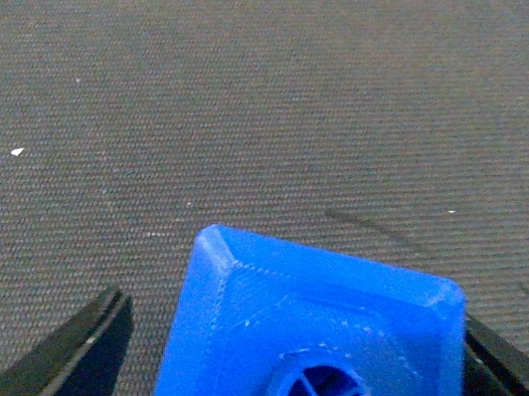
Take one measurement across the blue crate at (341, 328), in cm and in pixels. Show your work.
Physical span ≈ 5.4 cm
Edges: (172, 328), (463, 328)
Apparent span = 463 - 172 = 291 px
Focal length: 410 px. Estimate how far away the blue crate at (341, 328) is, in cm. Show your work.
Distance from the camera = focal length · physical span / apparent span = 410 · 5.4 / 291 = 7.6 cm
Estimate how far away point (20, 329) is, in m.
0.12
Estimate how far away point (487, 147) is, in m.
0.16
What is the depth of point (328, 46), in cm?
17.7
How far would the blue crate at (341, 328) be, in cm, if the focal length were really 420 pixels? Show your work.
Distance from the camera = focal length · physical span / apparent span = 420 · 5.4 / 291 = 7.8 cm
